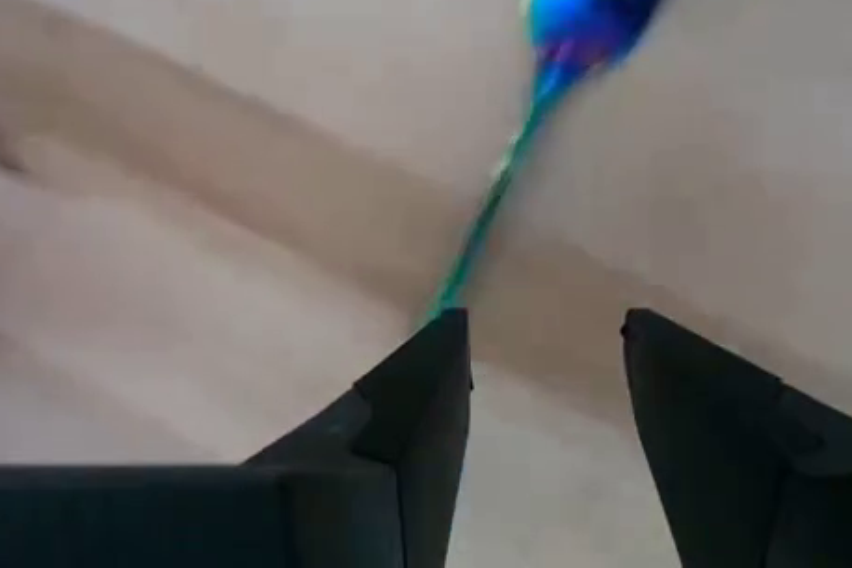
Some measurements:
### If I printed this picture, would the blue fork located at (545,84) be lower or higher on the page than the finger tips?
The blue fork located at (545,84) is higher in the picture.

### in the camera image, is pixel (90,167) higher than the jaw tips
Yes.

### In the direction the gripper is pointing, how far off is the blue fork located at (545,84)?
It's 2.3 cm.

